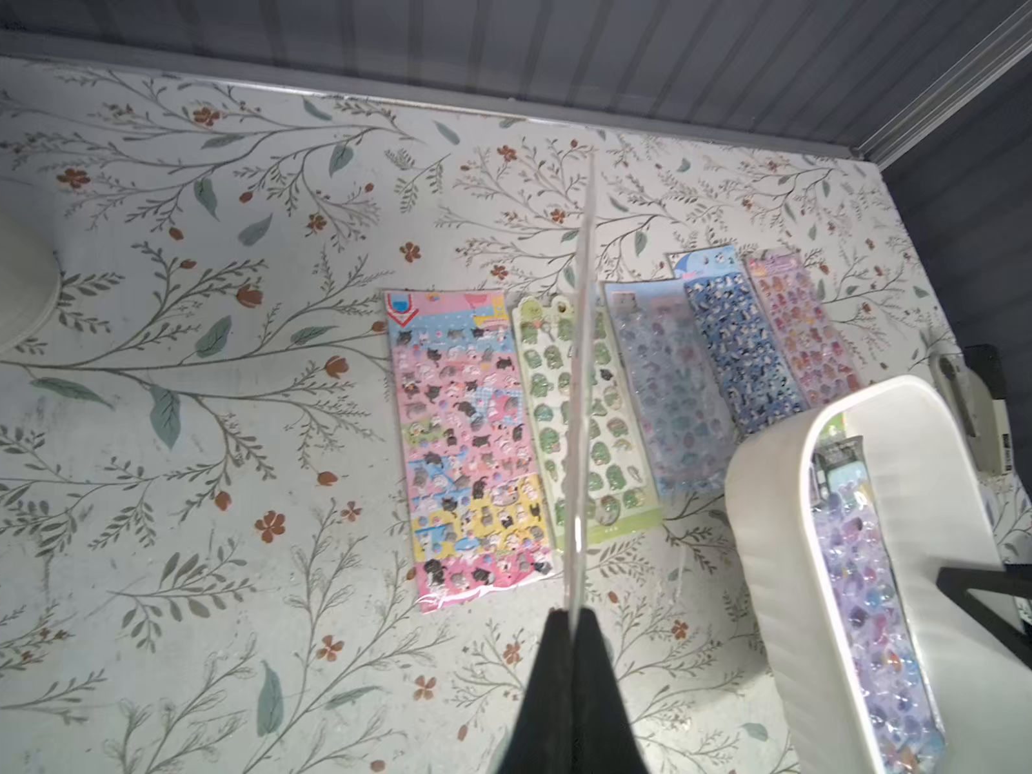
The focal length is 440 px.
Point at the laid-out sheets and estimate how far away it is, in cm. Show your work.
Location: (466, 442)
Edge pixels: (450, 291), (489, 592)
Apparent span = √((489 − 450)² + (592 − 291)²) = 304 px
True span ≈ 21.8 cm
Distance = focal length × true span ÷ apparent span = 440 × 21.8 ÷ 304 = 31.6 cm
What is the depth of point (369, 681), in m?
0.26
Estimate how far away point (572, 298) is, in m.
0.40
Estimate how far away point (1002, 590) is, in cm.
26.2
